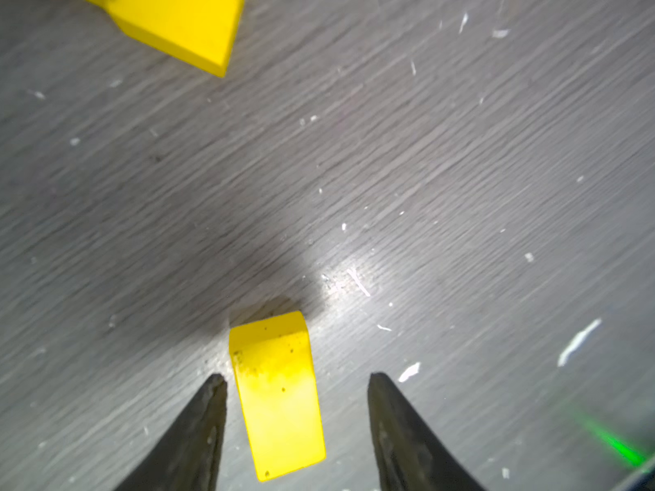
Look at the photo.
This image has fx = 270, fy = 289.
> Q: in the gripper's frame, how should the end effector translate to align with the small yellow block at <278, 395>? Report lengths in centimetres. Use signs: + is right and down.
-0.6, 0.9
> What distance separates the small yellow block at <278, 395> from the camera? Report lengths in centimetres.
10.4
